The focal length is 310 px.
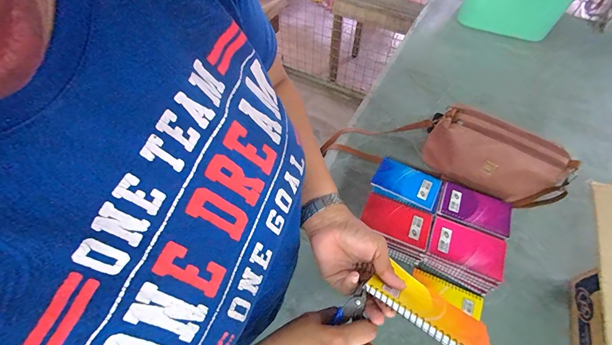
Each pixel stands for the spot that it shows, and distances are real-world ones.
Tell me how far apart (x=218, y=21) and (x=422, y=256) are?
53.0 centimetres

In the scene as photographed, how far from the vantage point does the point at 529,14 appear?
3.196 feet

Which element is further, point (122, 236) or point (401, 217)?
point (401, 217)

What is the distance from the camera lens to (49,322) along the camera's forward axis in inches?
6.20

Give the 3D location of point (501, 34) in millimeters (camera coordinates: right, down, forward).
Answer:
(683, -480, 1066)

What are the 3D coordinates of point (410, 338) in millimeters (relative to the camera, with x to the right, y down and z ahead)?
(183, 290, 538)

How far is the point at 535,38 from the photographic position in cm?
103.6

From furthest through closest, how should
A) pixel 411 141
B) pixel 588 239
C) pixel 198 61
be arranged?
pixel 411 141 → pixel 588 239 → pixel 198 61

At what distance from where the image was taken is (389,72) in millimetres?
920

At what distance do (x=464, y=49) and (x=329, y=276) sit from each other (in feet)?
3.228

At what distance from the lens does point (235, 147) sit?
0.243m

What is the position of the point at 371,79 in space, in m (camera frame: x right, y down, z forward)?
(0.382, -0.540, 1.769)

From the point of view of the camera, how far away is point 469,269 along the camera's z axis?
0.559 meters

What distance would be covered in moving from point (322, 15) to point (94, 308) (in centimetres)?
177.4

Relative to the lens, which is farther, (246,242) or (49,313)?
(246,242)

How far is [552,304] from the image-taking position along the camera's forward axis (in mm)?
567

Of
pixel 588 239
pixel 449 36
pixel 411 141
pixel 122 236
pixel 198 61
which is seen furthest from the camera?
pixel 449 36

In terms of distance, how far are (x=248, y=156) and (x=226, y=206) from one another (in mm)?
44

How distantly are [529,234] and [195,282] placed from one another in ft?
2.317

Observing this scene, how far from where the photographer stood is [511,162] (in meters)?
0.607

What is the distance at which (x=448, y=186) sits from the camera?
0.651 meters

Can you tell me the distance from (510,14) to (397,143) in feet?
2.205

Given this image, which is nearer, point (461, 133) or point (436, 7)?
point (461, 133)
